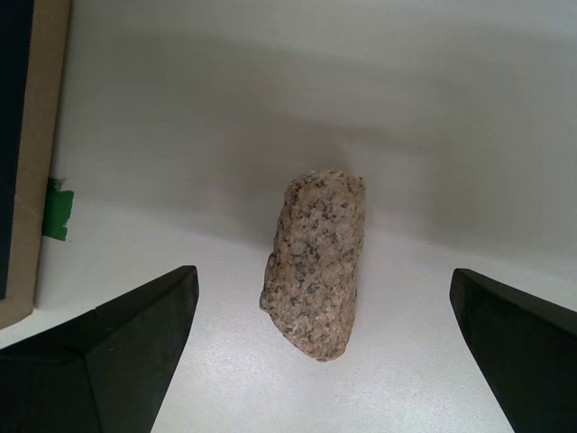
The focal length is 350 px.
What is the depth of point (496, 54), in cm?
12.8
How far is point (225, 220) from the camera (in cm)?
14.5
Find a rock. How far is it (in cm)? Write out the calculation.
Location: (309, 292)
Endpoints: (299, 348), (333, 170)
Span in the image = √((333 - 299)² + (348 - 170)²) = 181 px
Real span ≈ 5.8 cm
Depth = focal length · real span / span in the image = 350 · 5.8 / 181 = 11.2 cm
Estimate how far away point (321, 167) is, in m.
0.139
